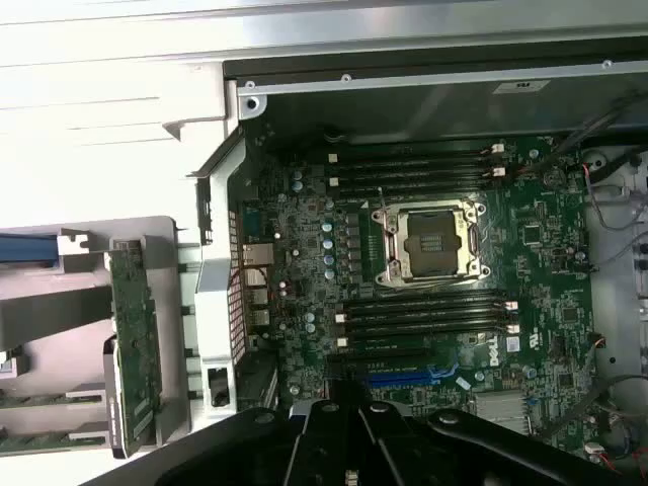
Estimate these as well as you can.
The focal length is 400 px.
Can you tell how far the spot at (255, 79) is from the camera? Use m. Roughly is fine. I'd say 0.21 m.
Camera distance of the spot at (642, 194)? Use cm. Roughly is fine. 37 cm or so.
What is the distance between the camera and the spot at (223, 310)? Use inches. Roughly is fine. Its depth is about 8 in.
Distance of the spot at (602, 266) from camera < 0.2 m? no
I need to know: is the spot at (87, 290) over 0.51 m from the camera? no
